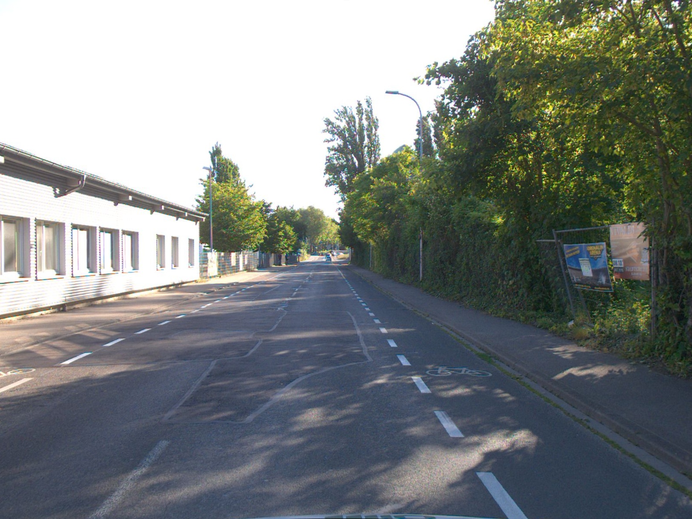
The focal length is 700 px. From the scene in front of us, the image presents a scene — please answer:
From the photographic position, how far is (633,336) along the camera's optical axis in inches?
455

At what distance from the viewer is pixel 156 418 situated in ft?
22.8

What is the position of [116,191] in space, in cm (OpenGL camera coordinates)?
(-765, 215, -2325)

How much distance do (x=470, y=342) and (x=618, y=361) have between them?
3517 mm

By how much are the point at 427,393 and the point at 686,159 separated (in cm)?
426

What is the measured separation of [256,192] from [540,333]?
52951 millimetres

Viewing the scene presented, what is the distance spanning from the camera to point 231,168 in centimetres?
7602

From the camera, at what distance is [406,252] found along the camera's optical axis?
133 ft

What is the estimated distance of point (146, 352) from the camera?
11.6 metres

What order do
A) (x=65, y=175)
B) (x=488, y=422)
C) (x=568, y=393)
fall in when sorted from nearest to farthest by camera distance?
(x=488, y=422) → (x=568, y=393) → (x=65, y=175)

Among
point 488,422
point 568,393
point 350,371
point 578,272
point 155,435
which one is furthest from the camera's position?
point 578,272

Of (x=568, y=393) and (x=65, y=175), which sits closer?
(x=568, y=393)

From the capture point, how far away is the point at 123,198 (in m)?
24.9

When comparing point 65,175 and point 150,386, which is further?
point 65,175

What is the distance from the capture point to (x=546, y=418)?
7.01 meters

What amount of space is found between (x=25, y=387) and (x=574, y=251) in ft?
30.6

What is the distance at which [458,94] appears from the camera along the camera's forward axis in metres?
15.1

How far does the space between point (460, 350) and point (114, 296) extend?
16226 mm

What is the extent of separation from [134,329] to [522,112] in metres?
9.88

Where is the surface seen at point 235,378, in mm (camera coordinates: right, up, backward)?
(-1427, -1461, -9037)

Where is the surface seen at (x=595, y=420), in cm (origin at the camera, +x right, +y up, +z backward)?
(249, -153, -697)

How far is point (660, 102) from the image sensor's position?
8916 mm

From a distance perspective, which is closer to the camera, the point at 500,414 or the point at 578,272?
the point at 500,414
